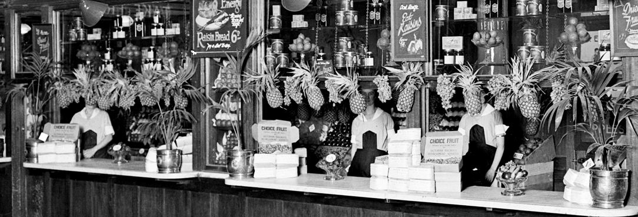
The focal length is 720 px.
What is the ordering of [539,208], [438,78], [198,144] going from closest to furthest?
[539,208]
[438,78]
[198,144]

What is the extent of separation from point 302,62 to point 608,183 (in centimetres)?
275

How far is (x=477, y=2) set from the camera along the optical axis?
5898mm

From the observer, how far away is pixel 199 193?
21.1ft

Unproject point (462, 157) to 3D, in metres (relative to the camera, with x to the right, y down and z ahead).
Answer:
(1.08, 0.36, 5.39)

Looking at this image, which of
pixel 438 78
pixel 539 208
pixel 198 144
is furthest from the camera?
pixel 198 144

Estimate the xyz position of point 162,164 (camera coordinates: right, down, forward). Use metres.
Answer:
(-1.42, 0.50, 6.48)

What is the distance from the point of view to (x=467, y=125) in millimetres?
6523

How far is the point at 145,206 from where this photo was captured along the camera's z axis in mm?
6738

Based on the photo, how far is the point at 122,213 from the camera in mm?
6898

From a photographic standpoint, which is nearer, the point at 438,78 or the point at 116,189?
the point at 438,78

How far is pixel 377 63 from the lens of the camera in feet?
20.1

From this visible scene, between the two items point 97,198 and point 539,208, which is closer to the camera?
point 539,208

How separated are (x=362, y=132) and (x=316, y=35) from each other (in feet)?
3.60

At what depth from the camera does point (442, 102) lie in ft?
18.0

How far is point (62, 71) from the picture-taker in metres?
7.71

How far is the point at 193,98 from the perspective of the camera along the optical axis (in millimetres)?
6598

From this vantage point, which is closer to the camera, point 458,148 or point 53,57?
point 458,148

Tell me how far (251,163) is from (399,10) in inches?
70.9

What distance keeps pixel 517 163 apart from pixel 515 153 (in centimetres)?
126

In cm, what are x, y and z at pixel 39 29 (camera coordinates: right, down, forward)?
(-298, -84, 763)

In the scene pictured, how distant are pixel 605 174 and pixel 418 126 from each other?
1540 mm

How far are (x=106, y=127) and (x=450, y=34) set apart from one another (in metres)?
3.99
